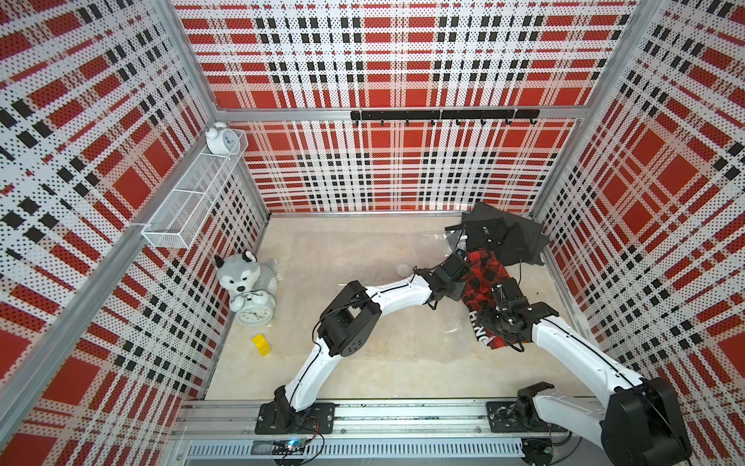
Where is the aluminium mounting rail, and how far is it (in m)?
(452, 420), 0.761 m
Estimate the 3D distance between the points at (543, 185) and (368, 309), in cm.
98.5
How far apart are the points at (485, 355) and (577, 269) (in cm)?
47.9
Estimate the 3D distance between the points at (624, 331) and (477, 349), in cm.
41.4
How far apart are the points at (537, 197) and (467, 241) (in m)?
0.42
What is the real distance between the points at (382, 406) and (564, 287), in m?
0.78
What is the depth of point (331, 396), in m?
0.79
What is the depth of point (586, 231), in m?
0.96
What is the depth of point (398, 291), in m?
0.62
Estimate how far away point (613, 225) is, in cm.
84.9
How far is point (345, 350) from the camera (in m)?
0.55
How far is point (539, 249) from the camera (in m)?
1.09
